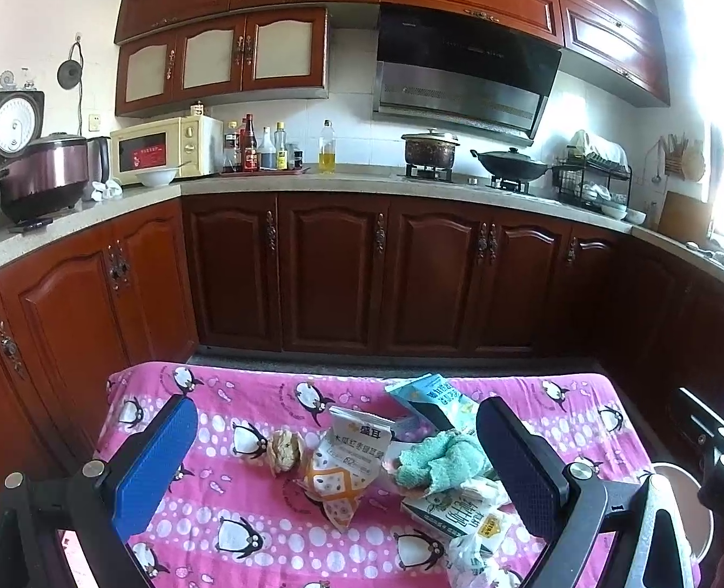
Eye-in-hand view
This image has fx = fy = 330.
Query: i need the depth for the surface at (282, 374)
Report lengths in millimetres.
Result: About 463 mm.
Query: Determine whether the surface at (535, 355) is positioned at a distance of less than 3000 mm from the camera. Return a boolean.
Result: True
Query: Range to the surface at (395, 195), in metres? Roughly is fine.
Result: About 1.16 m.
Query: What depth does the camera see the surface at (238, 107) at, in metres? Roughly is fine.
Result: About 1.45 m.
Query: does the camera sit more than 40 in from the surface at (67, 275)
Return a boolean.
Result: False
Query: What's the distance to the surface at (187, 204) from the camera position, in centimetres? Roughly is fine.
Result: About 113 cm.
